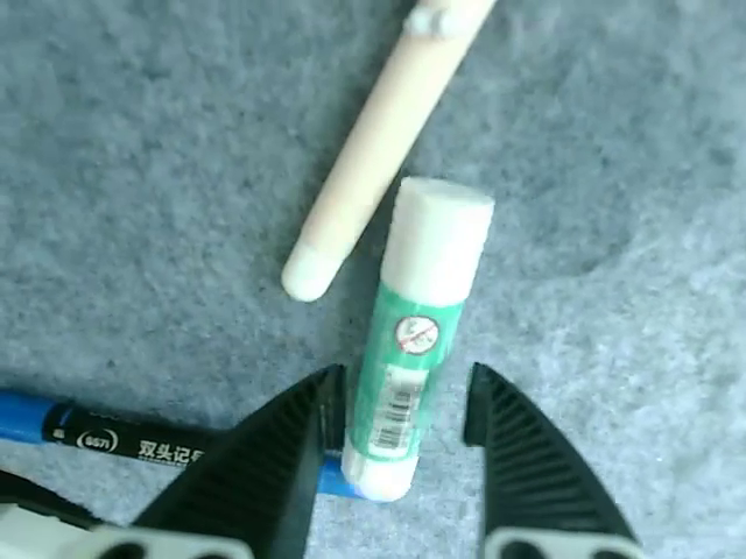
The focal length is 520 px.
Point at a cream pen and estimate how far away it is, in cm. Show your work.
Location: (373, 151)
Opposite edges: (353, 125), (406, 156)
Size in the image = sqrt((406 - 353)^2 + (156 - 125)^2) = 61 px
Actual size: about 1.2 cm
Distance = focal length * actual size / size in the image = 520 * 1.2 / 61 = 10.2 cm
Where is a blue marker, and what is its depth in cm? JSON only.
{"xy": [70, 429], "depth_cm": 14.5}
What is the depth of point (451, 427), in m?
0.146
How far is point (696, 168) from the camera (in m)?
0.111
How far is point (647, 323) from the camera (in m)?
0.128
